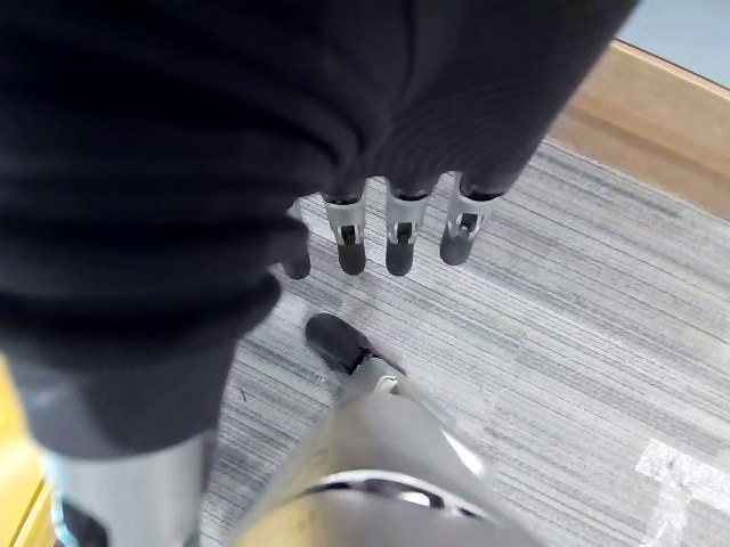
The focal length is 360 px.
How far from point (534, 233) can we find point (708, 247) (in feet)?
0.939

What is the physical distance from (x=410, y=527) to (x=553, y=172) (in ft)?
2.120

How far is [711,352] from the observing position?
568 mm

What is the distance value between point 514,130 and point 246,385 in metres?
0.593

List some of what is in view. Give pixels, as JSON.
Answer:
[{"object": "grey carpet floor", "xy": [592, 309]}]

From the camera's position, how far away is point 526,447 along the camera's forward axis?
0.565 meters

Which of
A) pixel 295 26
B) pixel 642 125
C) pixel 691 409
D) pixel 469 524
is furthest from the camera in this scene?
pixel 691 409

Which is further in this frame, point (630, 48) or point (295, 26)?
point (630, 48)

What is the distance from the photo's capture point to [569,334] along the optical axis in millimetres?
576

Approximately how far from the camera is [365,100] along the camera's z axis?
0.209ft

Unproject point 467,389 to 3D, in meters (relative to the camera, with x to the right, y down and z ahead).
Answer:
(0.190, 0.157, 0.576)

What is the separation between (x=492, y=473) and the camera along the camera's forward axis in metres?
0.565

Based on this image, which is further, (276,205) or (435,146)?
(435,146)

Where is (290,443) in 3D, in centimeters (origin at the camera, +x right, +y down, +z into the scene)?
(-9.5, 25.2, 59.2)

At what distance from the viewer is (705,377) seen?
1.849 feet

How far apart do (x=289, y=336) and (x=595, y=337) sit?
493 millimetres

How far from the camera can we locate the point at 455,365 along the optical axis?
58.0cm

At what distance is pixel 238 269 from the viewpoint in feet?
0.211
